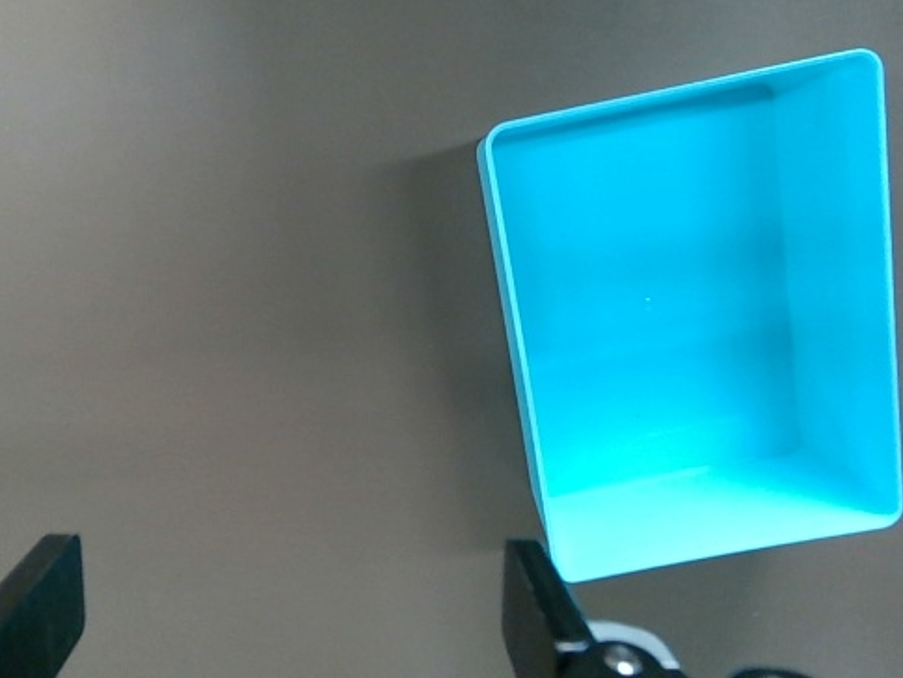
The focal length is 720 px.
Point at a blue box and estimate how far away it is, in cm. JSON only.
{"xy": [691, 244], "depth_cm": 54.3}
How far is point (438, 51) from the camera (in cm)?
51.7
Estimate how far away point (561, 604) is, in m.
0.120
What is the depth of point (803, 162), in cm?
50.6
